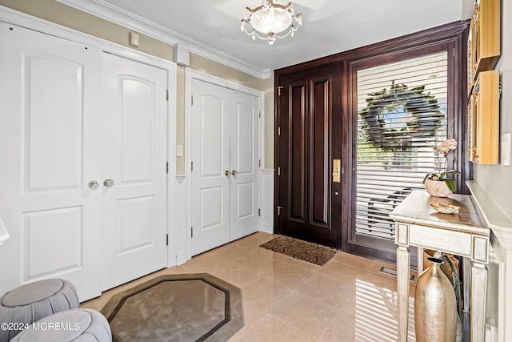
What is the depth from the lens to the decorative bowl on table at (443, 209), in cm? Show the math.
Edges: (430, 205), (460, 208)
Actual span across the line of sight: about 17.1 cm
Apparent span = sqrt((460 - 430)^2 + (208 - 205)^2) = 30 px
Focal length: about 260 px
Distance = focal length * actual span / apparent span = 260 * 17.1 / 30 = 148.2 cm
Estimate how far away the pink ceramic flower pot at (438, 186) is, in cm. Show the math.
Edges: (424, 187), (452, 191)
Actual span across the line of sight: about 21.7 cm
Apparent span = sqrt((452 - 424)^2 + (191 - 187)^2) = 28 px
Distance = focal length * actual span / apparent span = 260 * 21.7 / 28 = 201.5 cm
